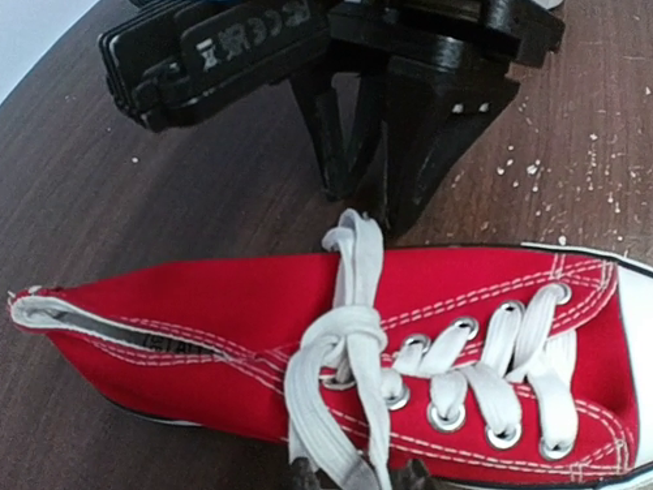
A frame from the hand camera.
Q: If I'm looking through this camera, how far away is the point at (495, 438), in meters?
A: approximately 0.098 meters
Q: What's the camera's distance to the point at (245, 59), in meters?
A: approximately 0.089 meters
Q: The point at (54, 424) nearer to the lens than the point at (187, 94)? True or false?
A: false
Q: How far is the point at (596, 407) from where the picture was taken, in meters?
A: approximately 0.096 meters
Q: Depth estimate for the point at (306, 220), please. [meters]
A: approximately 0.205 meters
Q: does the point at (357, 56) sit further than 0.08 meters away from the lens
True or false?
A: true
Q: Length of the straight line joining the point at (357, 56) and the point at (187, 94), in meters?
A: approximately 0.102 meters
Q: The point at (596, 407) to the point at (245, 59), how far, in meters?
A: approximately 0.123 meters
